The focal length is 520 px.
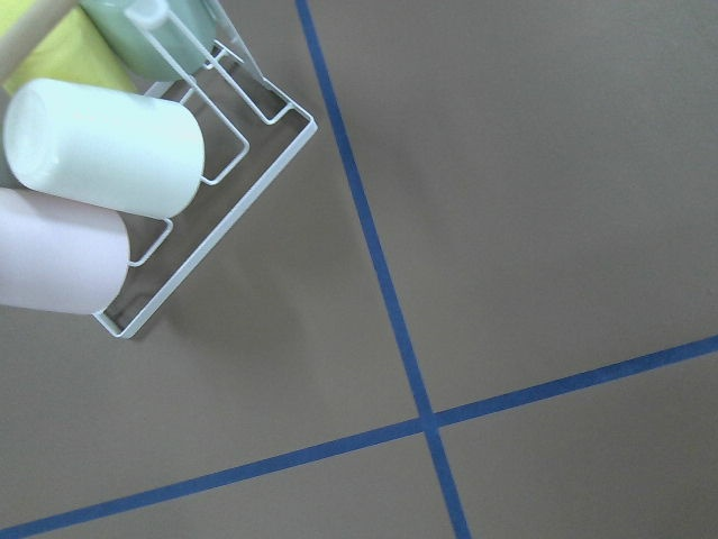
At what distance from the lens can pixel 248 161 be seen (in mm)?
416

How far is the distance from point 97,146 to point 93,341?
0.643ft

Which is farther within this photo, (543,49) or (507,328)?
(543,49)

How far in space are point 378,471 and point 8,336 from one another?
317mm

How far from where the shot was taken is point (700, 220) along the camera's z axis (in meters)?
0.36

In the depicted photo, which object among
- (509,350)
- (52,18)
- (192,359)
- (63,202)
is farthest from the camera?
(192,359)

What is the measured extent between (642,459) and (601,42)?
299 mm

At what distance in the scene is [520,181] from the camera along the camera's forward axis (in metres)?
0.38

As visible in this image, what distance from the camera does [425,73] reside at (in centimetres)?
41.0

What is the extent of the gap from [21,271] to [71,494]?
20.7cm

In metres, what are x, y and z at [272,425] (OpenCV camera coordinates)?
(-0.062, 0.112, 0.376)

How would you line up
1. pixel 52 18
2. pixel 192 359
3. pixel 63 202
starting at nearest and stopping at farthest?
pixel 52 18
pixel 63 202
pixel 192 359

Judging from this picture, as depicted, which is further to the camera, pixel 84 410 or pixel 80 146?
pixel 84 410

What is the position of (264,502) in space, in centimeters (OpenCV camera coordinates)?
(-6.6, 16.4, 36.7)

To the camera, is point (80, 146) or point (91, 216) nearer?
point (80, 146)

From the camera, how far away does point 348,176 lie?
40.3 cm

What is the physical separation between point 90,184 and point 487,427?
28.6 centimetres

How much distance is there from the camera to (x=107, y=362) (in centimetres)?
40.7

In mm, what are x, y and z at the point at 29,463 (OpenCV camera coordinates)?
(-254, 150, 401)

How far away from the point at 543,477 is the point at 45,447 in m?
0.37

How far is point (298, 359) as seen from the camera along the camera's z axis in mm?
382

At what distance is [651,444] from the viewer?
0.33 metres

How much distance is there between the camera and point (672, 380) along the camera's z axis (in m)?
0.34
